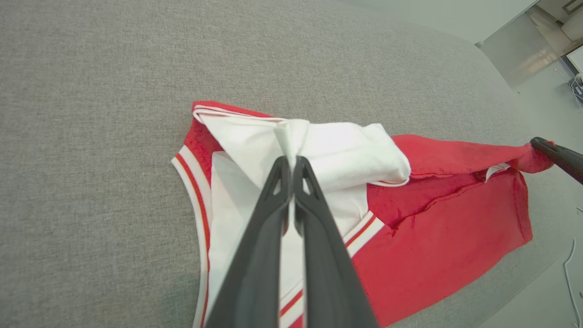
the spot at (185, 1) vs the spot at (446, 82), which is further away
The spot at (446, 82).
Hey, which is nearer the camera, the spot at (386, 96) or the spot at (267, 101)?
The spot at (267, 101).
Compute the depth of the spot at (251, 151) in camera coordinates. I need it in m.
0.150m.
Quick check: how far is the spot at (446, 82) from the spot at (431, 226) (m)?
0.267m.
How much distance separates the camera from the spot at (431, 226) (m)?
0.246m.
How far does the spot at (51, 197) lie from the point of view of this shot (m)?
0.138m.
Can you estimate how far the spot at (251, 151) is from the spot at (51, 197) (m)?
0.125m.
